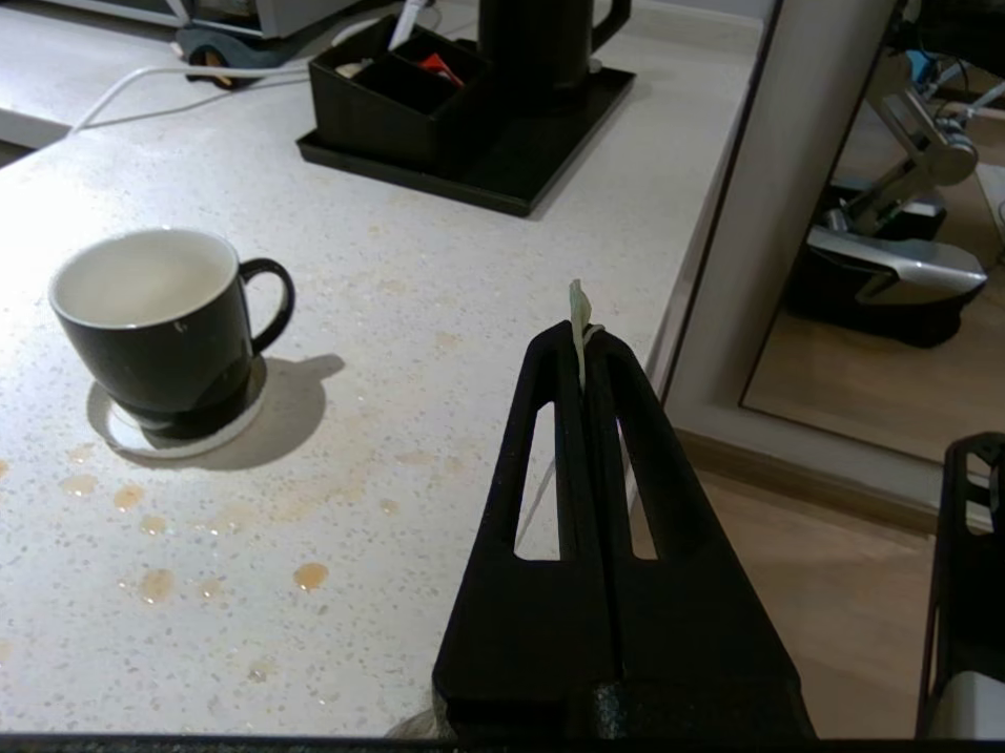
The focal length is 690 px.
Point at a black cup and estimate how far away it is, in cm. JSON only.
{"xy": [150, 332], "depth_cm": 32.9}
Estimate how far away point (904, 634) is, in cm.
119.7
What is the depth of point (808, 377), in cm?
168.8
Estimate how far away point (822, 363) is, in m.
1.725
